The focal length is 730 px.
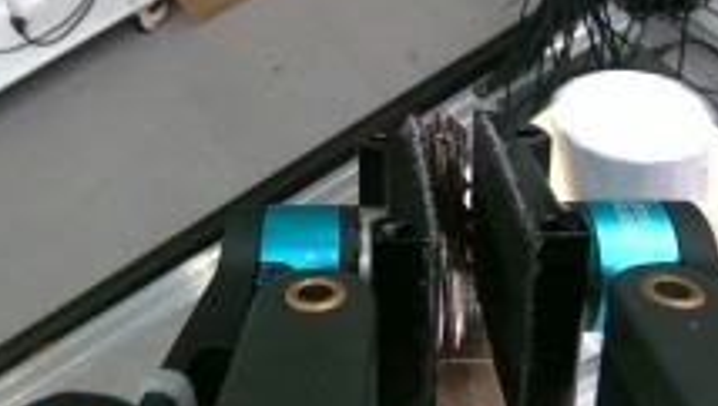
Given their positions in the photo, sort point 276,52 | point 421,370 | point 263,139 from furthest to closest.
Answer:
point 276,52 > point 263,139 > point 421,370

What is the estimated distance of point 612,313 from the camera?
0.07 meters

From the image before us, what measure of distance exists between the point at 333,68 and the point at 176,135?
0.35 metres

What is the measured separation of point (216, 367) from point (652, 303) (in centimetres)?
4.5

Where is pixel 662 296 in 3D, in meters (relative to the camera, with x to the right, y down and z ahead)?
(0.030, 0.009, 0.073)

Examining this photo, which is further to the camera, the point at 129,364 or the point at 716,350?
the point at 129,364

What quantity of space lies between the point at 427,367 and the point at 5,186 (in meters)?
1.69

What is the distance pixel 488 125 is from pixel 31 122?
69.28 inches

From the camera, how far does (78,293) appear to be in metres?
1.33

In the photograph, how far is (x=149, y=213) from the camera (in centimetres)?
140.0

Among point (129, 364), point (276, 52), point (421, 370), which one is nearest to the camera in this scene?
point (421, 370)

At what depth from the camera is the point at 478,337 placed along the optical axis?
106 millimetres

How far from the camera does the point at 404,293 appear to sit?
0.08 m

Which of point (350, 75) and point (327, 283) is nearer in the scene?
point (327, 283)

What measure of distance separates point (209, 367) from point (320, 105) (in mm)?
1357

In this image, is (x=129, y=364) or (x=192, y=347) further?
(x=129, y=364)

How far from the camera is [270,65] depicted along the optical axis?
1.53m

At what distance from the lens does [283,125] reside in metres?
1.42

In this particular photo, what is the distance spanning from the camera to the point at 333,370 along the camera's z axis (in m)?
0.06

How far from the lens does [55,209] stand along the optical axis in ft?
4.89

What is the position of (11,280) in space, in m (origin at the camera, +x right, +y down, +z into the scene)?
(-0.662, 0.145, 1.414)

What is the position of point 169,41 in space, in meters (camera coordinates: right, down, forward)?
(-0.444, -0.380, 1.697)

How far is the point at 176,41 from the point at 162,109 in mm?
213
